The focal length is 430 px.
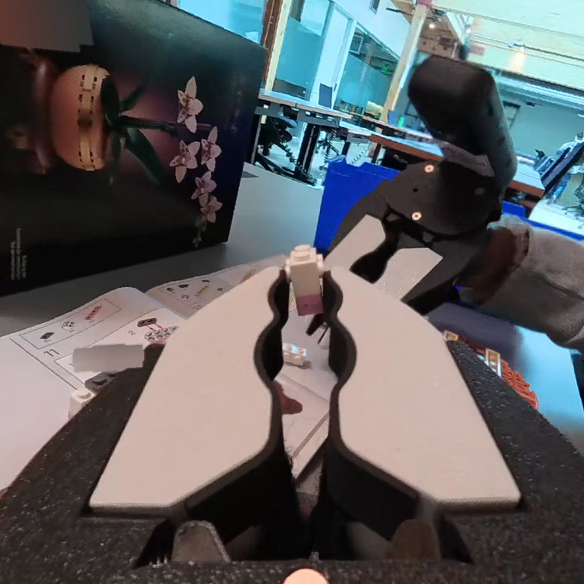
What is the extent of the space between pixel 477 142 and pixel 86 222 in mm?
258

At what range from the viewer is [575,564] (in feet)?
0.18

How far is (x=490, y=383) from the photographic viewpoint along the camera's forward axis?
8.2 cm

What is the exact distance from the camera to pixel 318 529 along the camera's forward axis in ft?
0.59

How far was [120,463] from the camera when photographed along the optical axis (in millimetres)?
70

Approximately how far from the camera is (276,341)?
0.10 m

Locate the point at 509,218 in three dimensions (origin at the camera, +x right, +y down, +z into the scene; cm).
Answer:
(17.4, -5.8, 33.6)

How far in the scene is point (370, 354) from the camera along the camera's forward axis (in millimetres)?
91

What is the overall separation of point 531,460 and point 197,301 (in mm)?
286

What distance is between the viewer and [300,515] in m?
0.18

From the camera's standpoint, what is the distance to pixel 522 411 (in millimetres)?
76

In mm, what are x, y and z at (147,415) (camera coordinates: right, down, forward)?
(-26, 23, 79)

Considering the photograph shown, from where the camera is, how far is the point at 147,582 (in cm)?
5.1

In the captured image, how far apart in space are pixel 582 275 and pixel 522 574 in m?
0.35

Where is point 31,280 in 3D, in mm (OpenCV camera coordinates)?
(-170, -6, 288)
